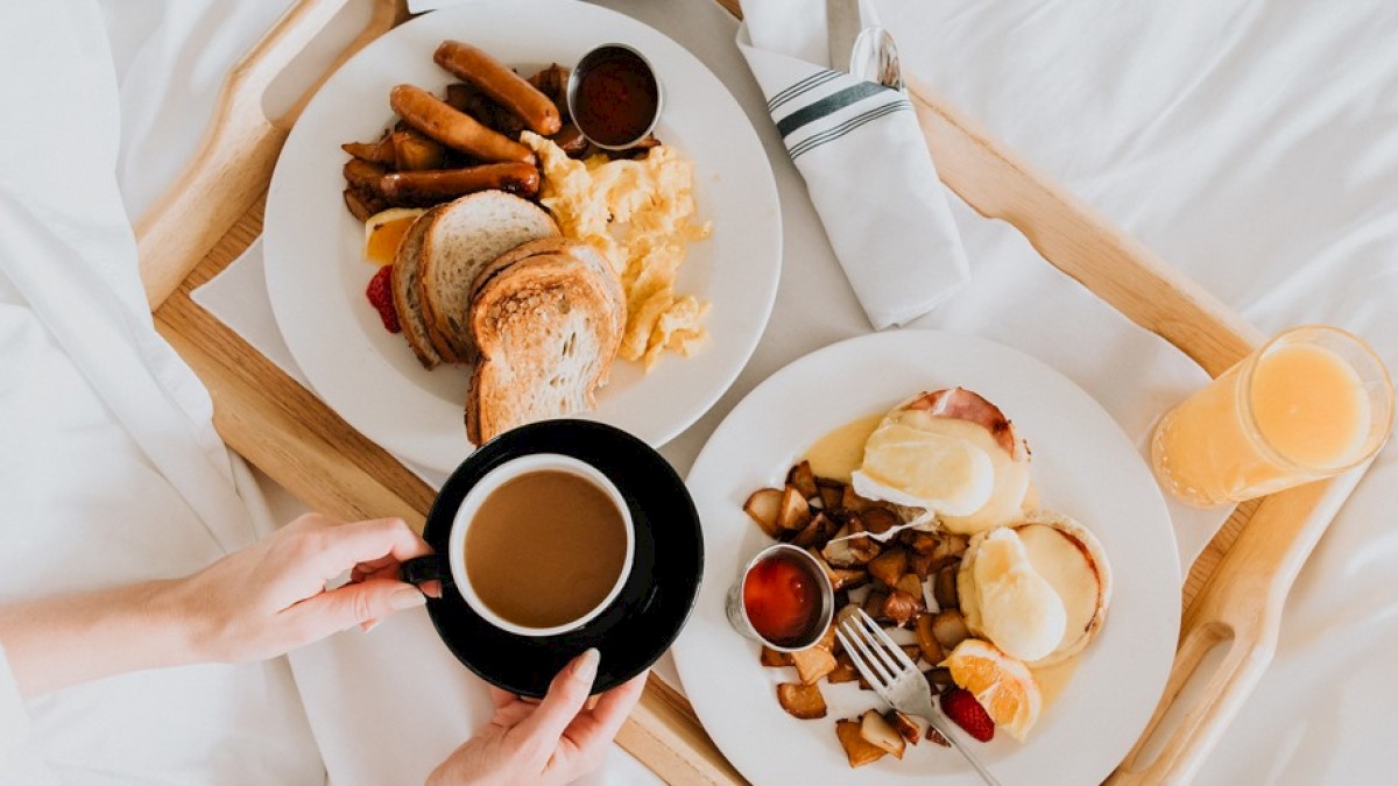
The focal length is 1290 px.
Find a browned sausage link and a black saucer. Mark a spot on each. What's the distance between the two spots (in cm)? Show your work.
Browned sausage link: at (457, 183), depth ≈ 74.0 cm
Black saucer: at (635, 602), depth ≈ 62.2 cm
Gap across the image ≈ 24.6 cm
Depth gap = 74.0 - 62.2 = 11.8 cm
Distance = √(gap across the image² + depth gap²) = √(24.6² + 11.8²) = 27.3 cm
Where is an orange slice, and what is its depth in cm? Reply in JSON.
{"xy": [997, 686], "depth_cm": 70.3}
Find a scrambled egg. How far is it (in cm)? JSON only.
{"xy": [632, 235], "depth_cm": 76.8}
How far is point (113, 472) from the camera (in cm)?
72.2
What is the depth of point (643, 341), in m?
0.744
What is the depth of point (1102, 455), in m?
0.739
